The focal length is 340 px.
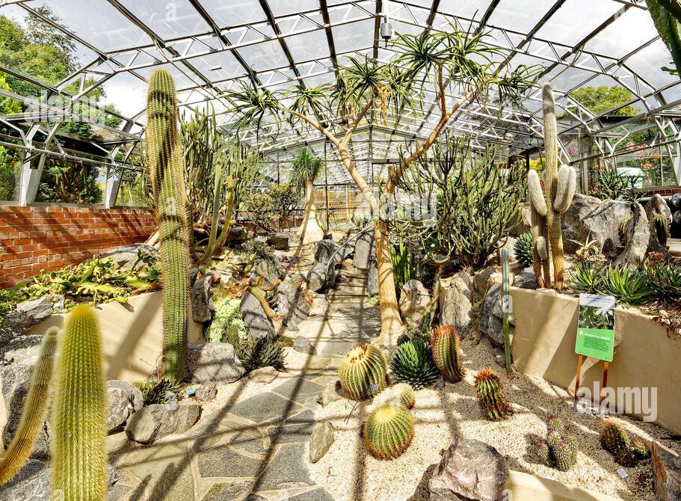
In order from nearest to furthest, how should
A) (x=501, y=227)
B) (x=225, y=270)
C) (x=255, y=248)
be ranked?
(x=501, y=227) → (x=225, y=270) → (x=255, y=248)

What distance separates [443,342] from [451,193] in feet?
9.22

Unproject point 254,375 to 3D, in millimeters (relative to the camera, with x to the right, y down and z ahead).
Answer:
(-1044, 1620, 4759)

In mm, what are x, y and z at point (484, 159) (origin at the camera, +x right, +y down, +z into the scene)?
(2632, -1644, 5737)

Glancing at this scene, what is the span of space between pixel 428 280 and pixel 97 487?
5412 mm

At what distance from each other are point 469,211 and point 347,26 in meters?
6.44

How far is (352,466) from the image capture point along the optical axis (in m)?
2.95

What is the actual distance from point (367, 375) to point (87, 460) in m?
2.76

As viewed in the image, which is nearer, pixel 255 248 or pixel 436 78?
pixel 436 78

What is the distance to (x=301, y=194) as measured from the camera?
15341 millimetres

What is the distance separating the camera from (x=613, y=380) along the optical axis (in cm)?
290

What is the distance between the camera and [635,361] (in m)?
2.70

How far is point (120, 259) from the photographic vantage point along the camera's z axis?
5.75 metres

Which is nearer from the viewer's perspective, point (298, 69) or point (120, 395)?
point (120, 395)

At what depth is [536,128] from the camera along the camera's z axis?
13220mm

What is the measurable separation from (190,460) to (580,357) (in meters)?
3.62

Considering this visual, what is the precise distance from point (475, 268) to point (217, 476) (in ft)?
14.5

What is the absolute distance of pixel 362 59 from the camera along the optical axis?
1109cm

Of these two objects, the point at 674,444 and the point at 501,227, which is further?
the point at 501,227

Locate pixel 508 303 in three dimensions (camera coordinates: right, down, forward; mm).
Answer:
(1938, 597, 3606)

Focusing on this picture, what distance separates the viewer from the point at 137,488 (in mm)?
2982

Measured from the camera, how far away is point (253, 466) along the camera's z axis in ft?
10.2

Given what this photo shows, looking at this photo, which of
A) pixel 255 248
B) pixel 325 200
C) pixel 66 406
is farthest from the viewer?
pixel 325 200
